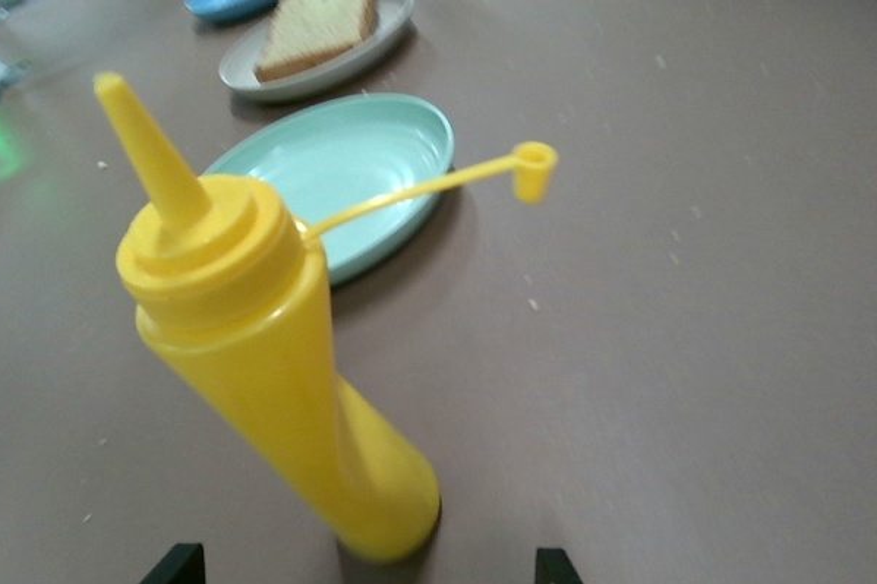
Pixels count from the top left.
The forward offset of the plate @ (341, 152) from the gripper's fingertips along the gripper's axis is 0.272 m.
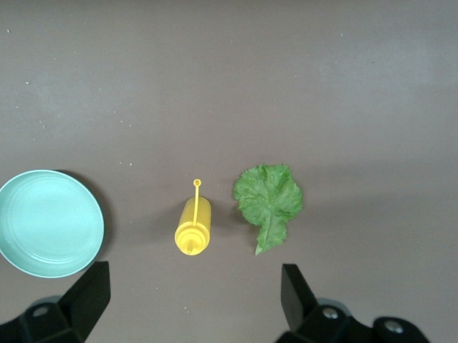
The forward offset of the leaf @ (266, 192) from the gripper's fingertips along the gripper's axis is 0.357 m.
